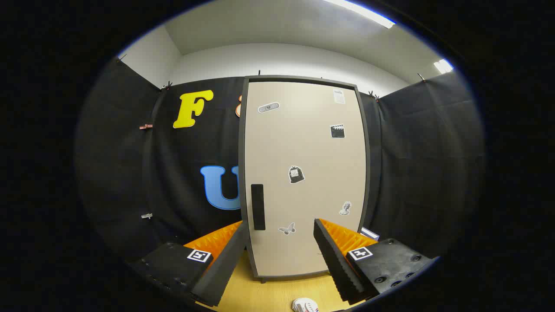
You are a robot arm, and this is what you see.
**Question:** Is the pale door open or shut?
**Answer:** It looks shut.

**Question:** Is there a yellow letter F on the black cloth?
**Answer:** Yes, there is.

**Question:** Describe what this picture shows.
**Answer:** A gripper with orange and black fingers faces a tall pale door with stickers on it, with black cloth walls and large colourful letters behind.

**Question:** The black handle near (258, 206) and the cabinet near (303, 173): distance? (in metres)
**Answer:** approximately 0.142m

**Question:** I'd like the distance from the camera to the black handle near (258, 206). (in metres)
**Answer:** approximately 0.321m

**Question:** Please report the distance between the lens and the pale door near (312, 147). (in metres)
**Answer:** approximately 0.327m

